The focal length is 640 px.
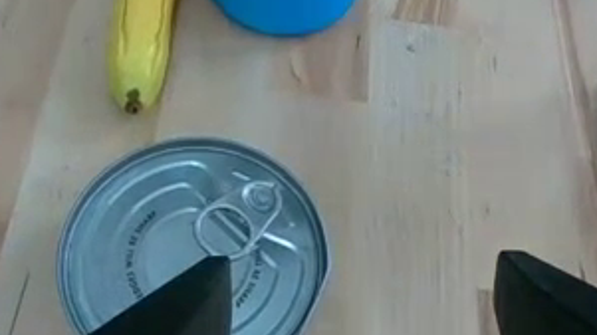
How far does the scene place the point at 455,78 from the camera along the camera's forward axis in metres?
0.29

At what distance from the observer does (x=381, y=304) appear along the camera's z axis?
0.24 meters

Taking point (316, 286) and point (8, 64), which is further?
point (8, 64)

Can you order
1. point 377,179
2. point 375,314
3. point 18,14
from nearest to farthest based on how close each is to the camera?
point 375,314
point 377,179
point 18,14

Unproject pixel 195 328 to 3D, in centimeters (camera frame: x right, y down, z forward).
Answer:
(-1.3, 2.0, 8.2)

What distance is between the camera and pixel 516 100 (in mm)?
289

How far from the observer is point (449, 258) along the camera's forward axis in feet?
0.82

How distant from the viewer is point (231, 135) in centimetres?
26.6

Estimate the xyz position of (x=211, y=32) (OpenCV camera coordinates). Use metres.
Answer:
(-0.039, -0.060, 0.289)

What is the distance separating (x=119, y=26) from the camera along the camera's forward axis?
0.836 ft

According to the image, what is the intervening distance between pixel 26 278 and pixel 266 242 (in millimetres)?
89

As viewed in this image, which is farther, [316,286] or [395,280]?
[395,280]

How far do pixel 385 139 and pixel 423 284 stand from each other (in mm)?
64

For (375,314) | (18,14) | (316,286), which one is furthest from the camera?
(18,14)

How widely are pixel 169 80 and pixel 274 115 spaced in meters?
0.05

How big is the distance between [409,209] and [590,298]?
0.569 feet

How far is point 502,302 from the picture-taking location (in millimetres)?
102

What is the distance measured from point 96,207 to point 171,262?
1.22 inches

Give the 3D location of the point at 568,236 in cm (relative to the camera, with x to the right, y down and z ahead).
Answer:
(11.0, 2.8, 25.9)

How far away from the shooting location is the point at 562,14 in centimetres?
31.6

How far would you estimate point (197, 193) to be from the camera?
22.0 centimetres

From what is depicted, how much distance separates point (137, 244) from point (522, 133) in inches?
6.71

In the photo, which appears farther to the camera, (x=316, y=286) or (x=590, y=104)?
(x=590, y=104)
